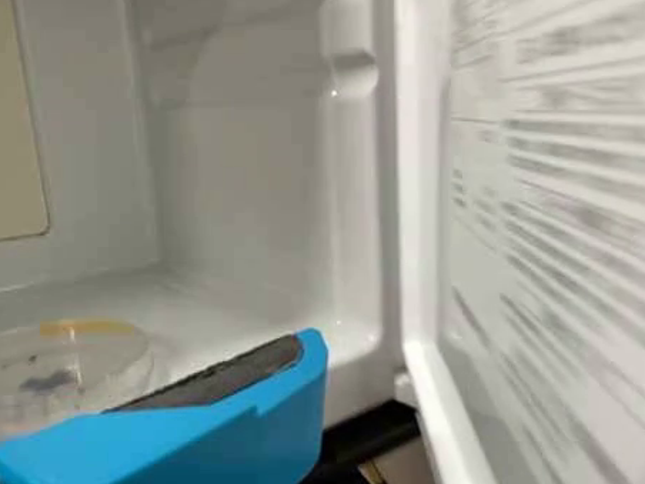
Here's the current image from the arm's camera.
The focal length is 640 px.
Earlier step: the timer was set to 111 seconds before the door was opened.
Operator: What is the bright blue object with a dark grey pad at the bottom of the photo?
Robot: A gripper finger
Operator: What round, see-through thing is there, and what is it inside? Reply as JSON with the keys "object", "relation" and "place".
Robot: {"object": "clear round container", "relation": "in", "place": "white compartment"}
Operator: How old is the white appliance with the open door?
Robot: The photo doesn't show how old the appliance is, so I can't tell.
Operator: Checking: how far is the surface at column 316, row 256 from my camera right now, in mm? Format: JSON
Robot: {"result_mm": 324}
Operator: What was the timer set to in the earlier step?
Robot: The timer was set to 111 seconds.
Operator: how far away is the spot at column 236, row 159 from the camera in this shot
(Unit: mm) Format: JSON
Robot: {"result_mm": 376}
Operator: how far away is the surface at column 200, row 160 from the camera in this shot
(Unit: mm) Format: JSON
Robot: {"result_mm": 413}
